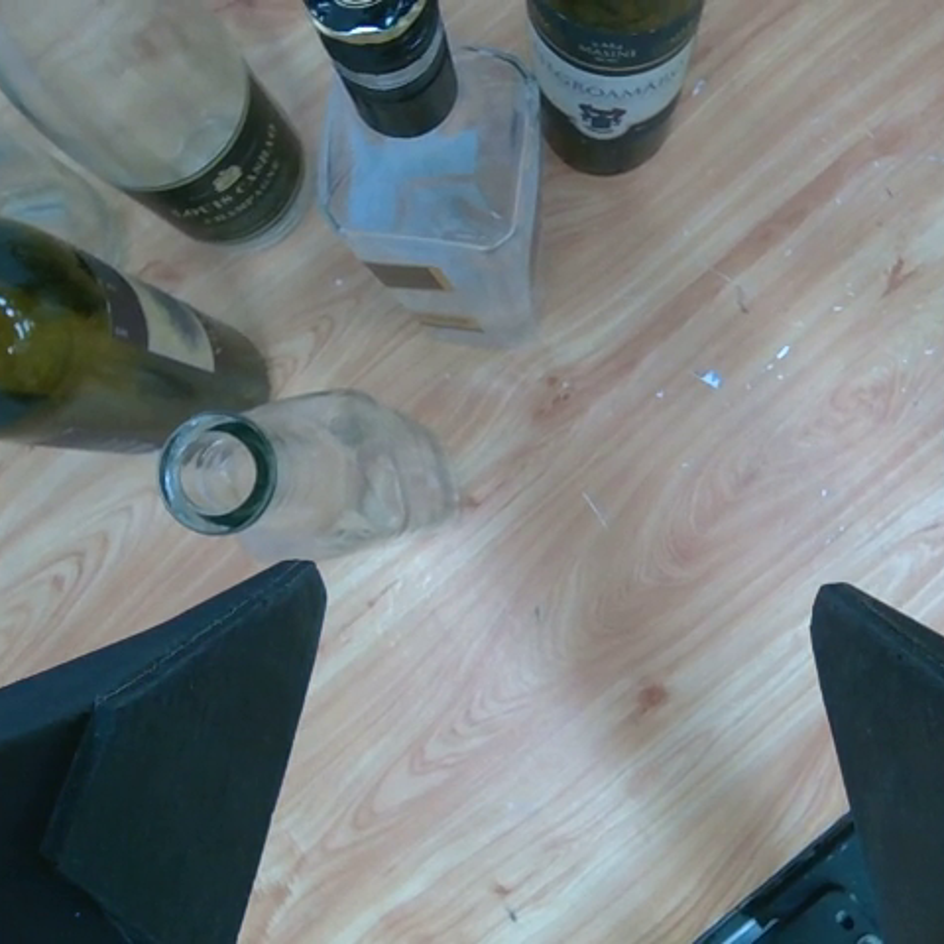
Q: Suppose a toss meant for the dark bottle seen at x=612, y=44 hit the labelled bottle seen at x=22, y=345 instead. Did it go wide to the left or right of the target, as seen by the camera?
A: Left
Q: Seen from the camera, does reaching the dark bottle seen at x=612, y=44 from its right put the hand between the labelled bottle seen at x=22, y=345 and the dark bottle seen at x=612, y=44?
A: No
